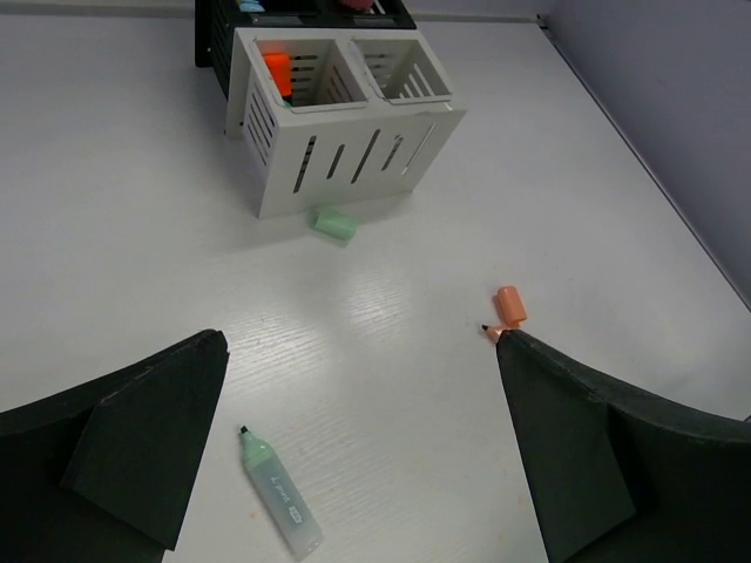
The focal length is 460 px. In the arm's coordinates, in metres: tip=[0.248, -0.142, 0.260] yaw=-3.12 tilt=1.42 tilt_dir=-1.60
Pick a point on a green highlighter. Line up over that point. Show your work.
Green highlighter: pixel (279, 495)
Where the gripper would land: (269, 460)
Gap right in the picture ~ 0.010 m
Gap up in the picture ~ -0.024 m
Picture right, in the arm's axes = (cos(yaw), sin(yaw)) = (cos(-3.12), sin(-3.12)) = (-1.000, -0.022)
Picture up, in the arm's axes = (-sin(yaw), cos(yaw)) = (0.022, -1.000)
Move = gap right * picture right + gap up * picture up = 0.010 * (-1.000, -0.022) + (-0.024) * (0.022, -1.000) = (-0.011, 0.024) m
New position = tip + move = (0.248, -0.142) + (-0.011, 0.024) = (0.237, -0.118) m
Length of the move = sqrt((-0.011)**2 + 0.024**2) = 0.026 m
Lined up already (within 0.02 m)? 0.026 >= 0.02, so no
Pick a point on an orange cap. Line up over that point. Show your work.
Orange cap: pixel (277, 61)
Where the gripper would land: (269, 460)
Gap right in the picture ~ -0.044 m
Gap up in the picture ~ 0.299 m
Picture right, in the arm's axes = (cos(yaw), sin(yaw)) = (cos(-3.12), sin(-3.12)) = (-1.000, -0.022)
Picture up, in the arm's axes = (-sin(yaw), cos(yaw)) = (0.022, -1.000)
Move = gap right * picture right + gap up * picture up = -0.044 * (-1.000, -0.022) + 0.299 * (0.022, -1.000) = (0.051, -0.298) m
New position = tip + move = (0.248, -0.142) + (0.051, -0.298) = (0.299, -0.440) m
Length of the move = sqrt(0.051**2 + (-0.298)**2) = 0.302 m
Lined up already (within 0.02 m)? 0.302 >= 0.02, so no
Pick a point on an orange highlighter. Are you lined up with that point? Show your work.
Orange highlighter: pixel (512, 310)
Where the gripper would land: (269, 460)
Gap right in the picture ~ 0.234 m
Gap up in the picture ~ 0.163 m
Picture right, in the arm's axes = (cos(yaw), sin(yaw)) = (cos(-3.12), sin(-3.12)) = (-1.000, -0.022)
Picture up, in the arm's axes = (-sin(yaw), cos(yaw)) = (0.022, -1.000)
Move = gap right * picture right + gap up * picture up = 0.234 * (-1.000, -0.022) + 0.163 * (0.022, -1.000) = (-0.230, -0.168) m
New position = tip + move = (0.248, -0.142) + (-0.230, -0.168) = (0.018, -0.310) m
Length of the move = sqrt((-0.230)**2 + (-0.168)**2) = 0.285 m
Lined up (within 0.02 m)? 0.285 >= 0.02, so no
